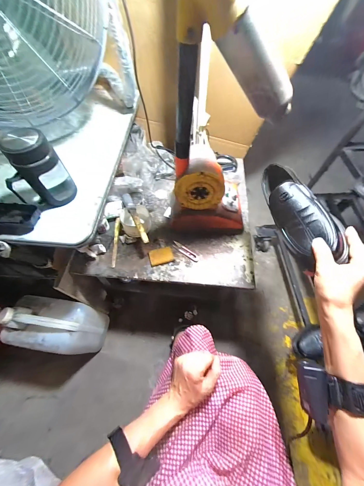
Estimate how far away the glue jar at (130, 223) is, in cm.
61.5
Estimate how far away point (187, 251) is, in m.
0.600
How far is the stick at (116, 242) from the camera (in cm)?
60.8
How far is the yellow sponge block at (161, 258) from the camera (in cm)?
58.7
